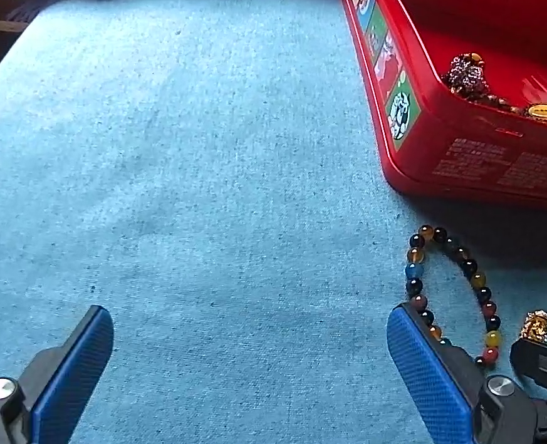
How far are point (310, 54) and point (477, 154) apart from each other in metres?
0.136

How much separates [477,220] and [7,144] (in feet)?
0.899

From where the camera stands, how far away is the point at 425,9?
1.011 ft

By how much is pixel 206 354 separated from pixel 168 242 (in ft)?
0.175

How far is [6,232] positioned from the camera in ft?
0.515

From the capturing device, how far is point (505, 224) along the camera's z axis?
0.199m

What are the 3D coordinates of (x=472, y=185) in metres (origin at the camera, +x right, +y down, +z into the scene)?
(0.108, -0.018, 0.188)

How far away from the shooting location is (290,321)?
0.159m

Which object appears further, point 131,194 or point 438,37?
point 438,37

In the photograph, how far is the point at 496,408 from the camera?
66 mm

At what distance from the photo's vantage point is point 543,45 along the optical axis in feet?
1.028

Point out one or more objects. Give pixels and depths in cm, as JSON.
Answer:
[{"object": "blue tablecloth", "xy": [188, 152], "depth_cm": 19.4}, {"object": "pendant", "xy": [537, 327], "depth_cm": 16.4}]

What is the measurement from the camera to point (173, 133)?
0.650ft

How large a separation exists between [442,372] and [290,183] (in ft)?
0.419

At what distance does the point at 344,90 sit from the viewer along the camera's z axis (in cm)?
23.1

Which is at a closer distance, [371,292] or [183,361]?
[183,361]

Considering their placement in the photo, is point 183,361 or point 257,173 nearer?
point 183,361

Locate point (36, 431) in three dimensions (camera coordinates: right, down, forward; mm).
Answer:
(-46, 43, 58)
